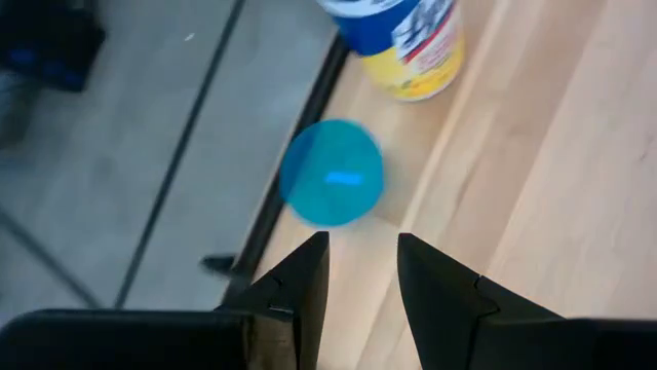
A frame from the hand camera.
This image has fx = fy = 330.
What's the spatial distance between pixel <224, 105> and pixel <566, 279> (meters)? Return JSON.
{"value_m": 1.65}
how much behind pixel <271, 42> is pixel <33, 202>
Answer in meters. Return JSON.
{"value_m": 0.63}
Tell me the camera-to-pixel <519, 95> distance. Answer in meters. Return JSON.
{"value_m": 0.33}
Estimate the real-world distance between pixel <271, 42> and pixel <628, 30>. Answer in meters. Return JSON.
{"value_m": 1.53}
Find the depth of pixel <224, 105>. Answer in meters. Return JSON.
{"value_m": 1.67}
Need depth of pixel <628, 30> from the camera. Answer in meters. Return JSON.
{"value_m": 0.30}
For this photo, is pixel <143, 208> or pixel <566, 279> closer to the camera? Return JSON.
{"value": "pixel <566, 279>"}
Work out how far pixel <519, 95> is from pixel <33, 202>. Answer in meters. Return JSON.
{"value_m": 2.94}
